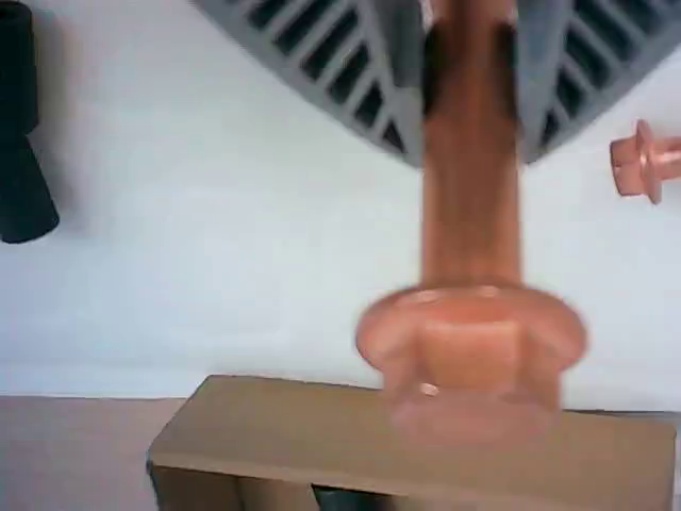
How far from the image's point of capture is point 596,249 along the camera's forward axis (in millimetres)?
188

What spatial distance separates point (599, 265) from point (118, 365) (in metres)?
0.23

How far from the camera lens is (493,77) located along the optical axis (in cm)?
8.2

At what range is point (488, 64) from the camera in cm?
8.3

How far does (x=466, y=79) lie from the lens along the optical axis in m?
0.08

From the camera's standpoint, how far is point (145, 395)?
236 millimetres

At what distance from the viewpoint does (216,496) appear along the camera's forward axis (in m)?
0.22

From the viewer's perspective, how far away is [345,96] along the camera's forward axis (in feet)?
0.25

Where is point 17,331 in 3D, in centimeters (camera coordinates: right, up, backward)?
(-15.9, -3.8, -23.8)

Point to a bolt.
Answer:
[467,233]

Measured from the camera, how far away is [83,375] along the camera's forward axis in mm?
235

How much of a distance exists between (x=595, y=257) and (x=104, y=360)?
0.23 meters

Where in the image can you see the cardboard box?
(403, 448)

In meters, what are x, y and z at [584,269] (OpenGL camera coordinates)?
(0.097, -0.006, -0.192)
